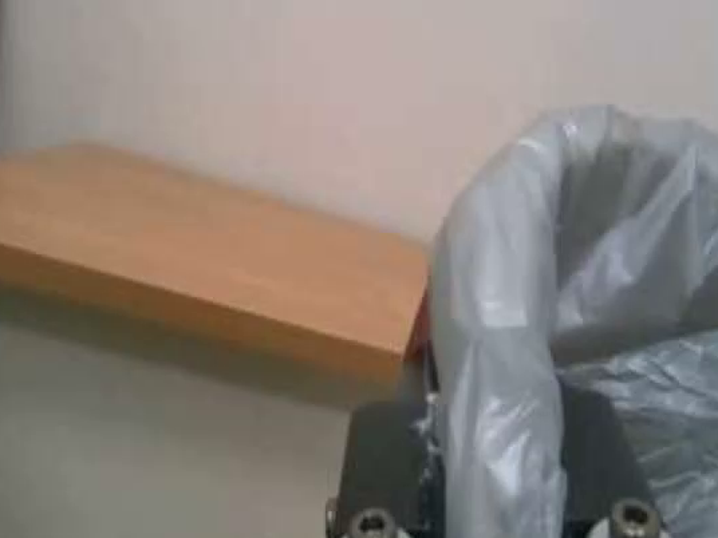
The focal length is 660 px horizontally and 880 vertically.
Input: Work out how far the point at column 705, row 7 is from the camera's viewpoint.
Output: 62.9 cm
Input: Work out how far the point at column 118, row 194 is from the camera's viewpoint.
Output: 44.8 cm
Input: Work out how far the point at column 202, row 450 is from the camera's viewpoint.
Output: 32.8 cm
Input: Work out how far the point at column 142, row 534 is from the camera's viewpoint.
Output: 33.3 cm
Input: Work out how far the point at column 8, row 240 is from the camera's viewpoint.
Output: 30.0 cm
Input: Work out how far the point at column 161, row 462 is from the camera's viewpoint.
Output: 32.8 cm
